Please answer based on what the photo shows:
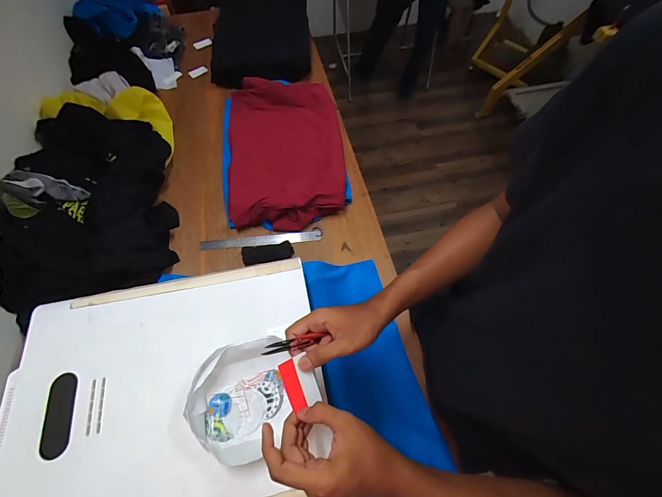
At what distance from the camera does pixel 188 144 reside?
1.002 metres

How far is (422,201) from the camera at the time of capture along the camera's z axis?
72.00 inches

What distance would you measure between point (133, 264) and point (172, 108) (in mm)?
630

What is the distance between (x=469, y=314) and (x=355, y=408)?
0.360 metres

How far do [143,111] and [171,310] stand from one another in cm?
73.4

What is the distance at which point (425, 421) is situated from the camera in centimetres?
63.7

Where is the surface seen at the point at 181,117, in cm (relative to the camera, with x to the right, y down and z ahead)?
(-50.9, -44.6, 104.9)

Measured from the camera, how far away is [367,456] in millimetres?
315

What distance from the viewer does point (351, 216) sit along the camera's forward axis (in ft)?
2.854

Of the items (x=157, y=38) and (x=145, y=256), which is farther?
(x=157, y=38)

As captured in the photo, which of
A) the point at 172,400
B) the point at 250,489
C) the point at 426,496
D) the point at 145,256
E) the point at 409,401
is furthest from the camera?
the point at 145,256

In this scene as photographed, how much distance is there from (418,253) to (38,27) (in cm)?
175.4

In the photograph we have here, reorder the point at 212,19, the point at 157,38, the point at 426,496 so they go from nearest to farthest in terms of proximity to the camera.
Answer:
the point at 426,496 < the point at 157,38 < the point at 212,19

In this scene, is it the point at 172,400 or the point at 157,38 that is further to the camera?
the point at 157,38

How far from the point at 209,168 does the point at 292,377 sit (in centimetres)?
80.8

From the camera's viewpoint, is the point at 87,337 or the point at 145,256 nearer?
the point at 87,337

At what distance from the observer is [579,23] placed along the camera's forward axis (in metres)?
1.805

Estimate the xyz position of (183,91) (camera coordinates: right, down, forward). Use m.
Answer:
(-0.537, -0.570, 1.117)

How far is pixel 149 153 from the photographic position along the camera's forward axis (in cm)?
92.2

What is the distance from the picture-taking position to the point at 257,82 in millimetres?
1002

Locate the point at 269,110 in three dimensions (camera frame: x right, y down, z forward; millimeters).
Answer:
(-205, -459, 1022)

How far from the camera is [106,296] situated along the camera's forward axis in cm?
58.2

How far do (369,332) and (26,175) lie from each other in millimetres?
899
